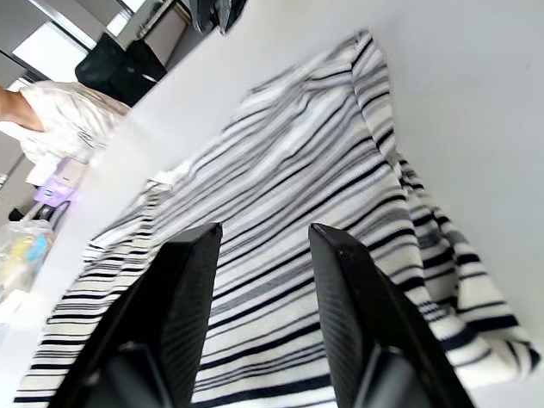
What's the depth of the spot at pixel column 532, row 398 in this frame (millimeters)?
71 mm
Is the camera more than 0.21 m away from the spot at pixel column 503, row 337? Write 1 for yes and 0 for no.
0
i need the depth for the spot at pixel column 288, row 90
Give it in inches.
10.0 in
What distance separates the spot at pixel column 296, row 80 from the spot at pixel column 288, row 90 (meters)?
0.013 m
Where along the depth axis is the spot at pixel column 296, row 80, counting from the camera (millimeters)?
254 mm
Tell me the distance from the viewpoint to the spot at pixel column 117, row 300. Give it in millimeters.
60 mm
